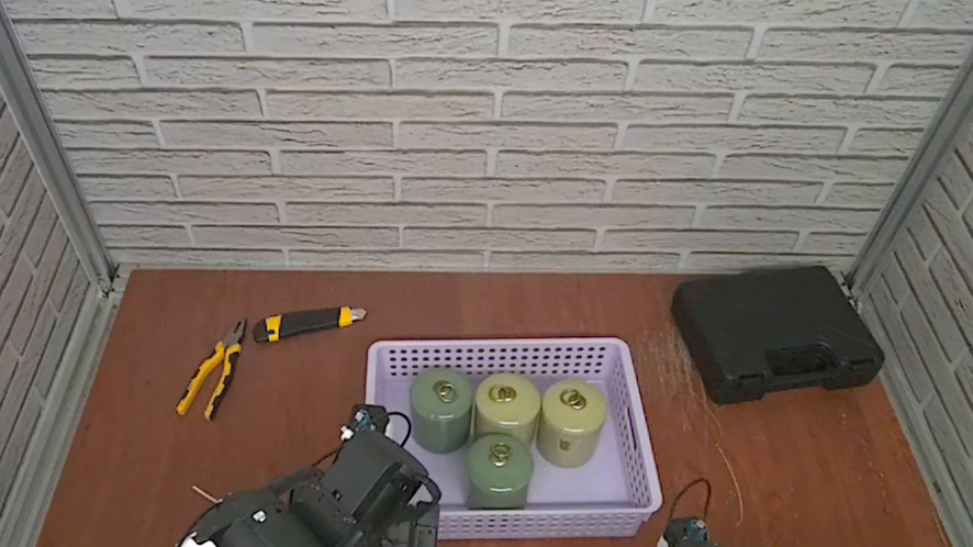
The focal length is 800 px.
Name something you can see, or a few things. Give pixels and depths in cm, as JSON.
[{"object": "black plastic tool case", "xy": [747, 335], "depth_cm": 108.1}, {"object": "yellow black utility knife", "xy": [273, 328], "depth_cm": 114.1}, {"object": "yellow black pliers", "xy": [226, 353], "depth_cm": 110.9}]
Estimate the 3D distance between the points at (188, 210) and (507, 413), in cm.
57.8
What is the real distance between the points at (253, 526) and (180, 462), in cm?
53.6
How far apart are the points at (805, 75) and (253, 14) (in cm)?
69.1
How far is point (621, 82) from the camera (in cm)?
102.3
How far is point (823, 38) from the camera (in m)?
0.971
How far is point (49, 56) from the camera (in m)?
0.990
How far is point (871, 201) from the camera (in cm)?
115.8
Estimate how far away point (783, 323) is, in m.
1.094
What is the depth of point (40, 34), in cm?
96.9
